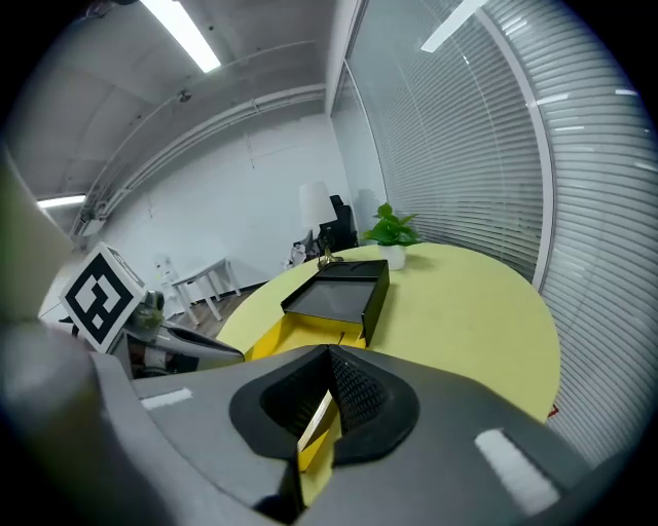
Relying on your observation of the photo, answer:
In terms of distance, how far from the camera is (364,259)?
0.710m

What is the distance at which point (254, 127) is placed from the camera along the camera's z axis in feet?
6.267

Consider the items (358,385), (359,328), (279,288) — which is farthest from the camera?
(279,288)

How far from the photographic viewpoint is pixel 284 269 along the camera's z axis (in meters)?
2.667

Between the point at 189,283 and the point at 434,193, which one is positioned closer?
the point at 434,193

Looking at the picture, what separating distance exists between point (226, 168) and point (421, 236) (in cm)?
292.9

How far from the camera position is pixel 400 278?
480 mm

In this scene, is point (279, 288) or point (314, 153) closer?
point (279, 288)

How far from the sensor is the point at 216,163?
2004 mm

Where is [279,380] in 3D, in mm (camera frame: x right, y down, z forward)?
(-24, 55, 62)

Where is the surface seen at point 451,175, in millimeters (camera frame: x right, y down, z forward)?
(558, -410, 540)

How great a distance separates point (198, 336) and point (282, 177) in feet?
8.550

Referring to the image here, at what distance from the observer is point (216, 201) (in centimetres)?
219.3

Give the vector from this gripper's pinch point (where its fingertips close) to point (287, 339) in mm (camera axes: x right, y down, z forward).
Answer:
(-90, 121, 228)

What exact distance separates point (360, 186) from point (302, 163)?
1115 mm

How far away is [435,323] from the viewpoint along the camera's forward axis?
0.910 feet

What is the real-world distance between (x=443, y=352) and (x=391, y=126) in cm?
123.5

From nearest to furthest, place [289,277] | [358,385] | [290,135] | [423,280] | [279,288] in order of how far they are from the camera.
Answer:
[358,385] < [423,280] < [279,288] < [289,277] < [290,135]

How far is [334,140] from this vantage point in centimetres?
209.9

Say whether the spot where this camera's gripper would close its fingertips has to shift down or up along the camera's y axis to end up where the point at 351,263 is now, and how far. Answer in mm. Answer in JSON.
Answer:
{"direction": "up", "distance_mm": 57}

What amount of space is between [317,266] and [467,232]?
29.22 inches

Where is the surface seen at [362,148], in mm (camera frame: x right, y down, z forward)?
(329, -1156, 1312)

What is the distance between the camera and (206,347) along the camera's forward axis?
12.5cm

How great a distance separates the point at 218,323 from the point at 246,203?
1.883m

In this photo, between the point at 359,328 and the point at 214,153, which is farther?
the point at 214,153

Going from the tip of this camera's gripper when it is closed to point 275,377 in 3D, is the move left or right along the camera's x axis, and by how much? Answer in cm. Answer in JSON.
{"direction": "left", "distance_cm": 2.0}

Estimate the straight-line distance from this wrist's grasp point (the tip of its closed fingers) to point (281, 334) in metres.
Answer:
0.273
